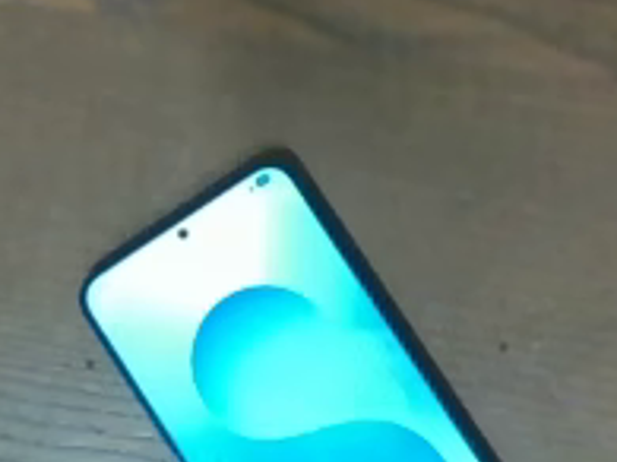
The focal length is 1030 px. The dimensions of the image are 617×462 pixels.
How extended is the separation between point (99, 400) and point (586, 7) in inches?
7.51

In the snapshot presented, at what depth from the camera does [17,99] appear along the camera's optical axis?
1.024 feet

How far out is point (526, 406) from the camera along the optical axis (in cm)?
31.3

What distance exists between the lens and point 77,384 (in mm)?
310

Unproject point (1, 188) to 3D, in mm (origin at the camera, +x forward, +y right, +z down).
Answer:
(311, -94, -13)

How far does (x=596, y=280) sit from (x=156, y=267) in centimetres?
13.2

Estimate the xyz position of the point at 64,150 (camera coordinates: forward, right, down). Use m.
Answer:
(0.312, -0.075, -0.025)

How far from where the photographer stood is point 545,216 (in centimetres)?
31.5

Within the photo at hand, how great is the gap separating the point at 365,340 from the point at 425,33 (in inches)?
3.75

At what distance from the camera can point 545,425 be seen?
313mm

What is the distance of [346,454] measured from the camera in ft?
0.996

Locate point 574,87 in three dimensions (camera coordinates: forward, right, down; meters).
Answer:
(0.317, 0.081, -0.044)

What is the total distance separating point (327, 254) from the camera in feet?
0.997

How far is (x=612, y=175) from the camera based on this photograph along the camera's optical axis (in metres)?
0.316

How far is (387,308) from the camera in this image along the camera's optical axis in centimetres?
30.9
